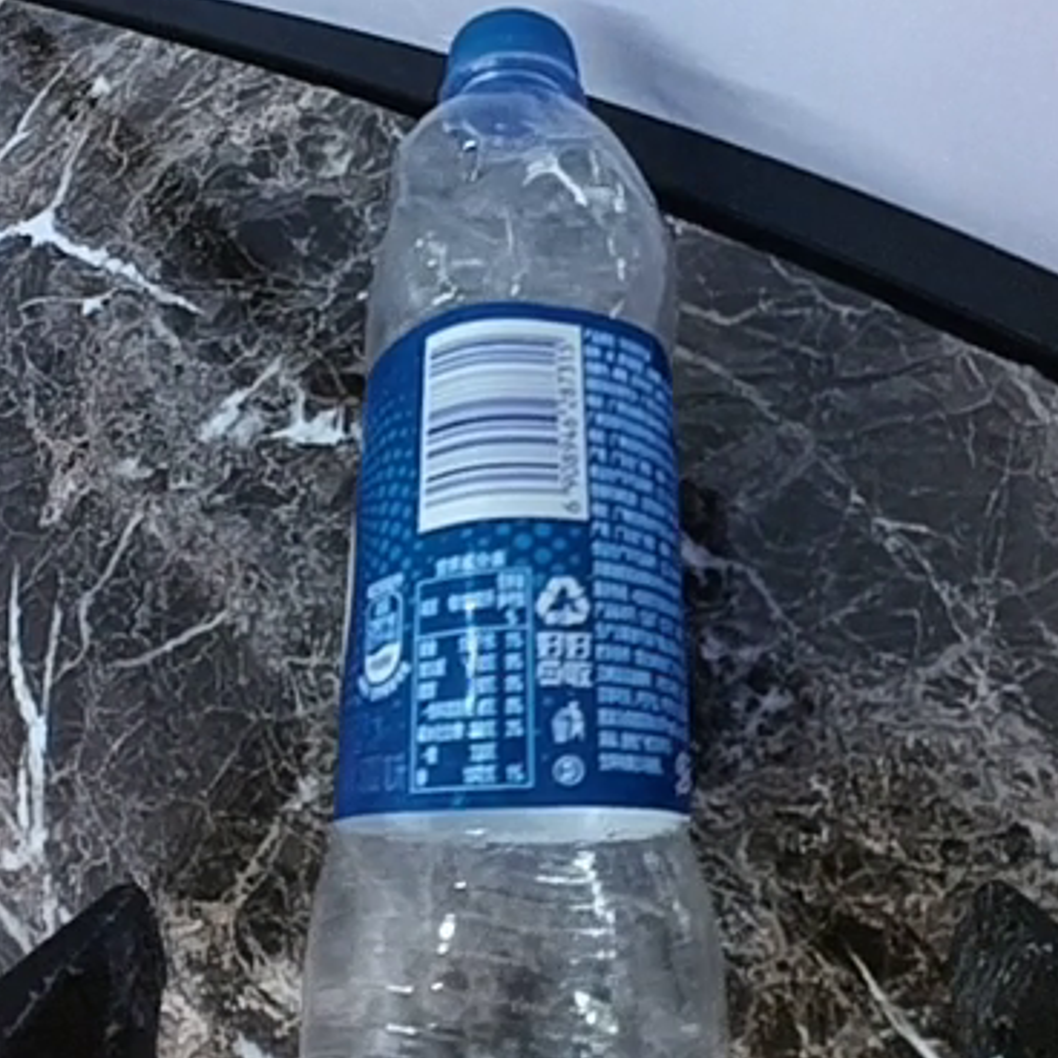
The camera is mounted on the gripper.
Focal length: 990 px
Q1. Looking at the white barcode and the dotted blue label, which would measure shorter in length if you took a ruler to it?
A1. white barcode

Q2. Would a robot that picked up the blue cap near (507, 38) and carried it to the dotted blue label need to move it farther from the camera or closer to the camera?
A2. closer

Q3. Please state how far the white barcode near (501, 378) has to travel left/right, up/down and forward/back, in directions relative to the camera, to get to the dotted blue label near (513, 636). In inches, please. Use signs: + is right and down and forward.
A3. [+0.1, +1.4, -0.6]

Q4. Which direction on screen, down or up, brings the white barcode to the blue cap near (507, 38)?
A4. up

